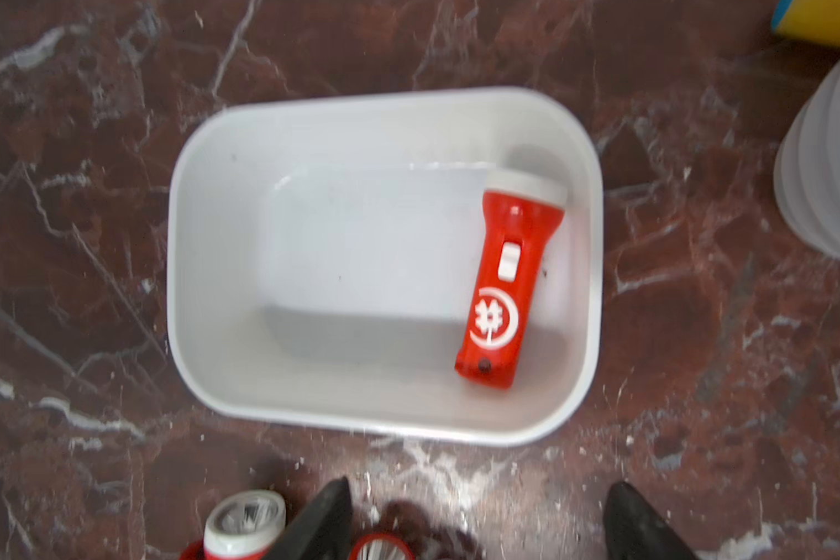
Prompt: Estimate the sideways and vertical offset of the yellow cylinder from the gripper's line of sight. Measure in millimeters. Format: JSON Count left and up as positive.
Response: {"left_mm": -181, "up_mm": 120}

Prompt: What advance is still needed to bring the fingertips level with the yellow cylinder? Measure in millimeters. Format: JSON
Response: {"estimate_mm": 171}

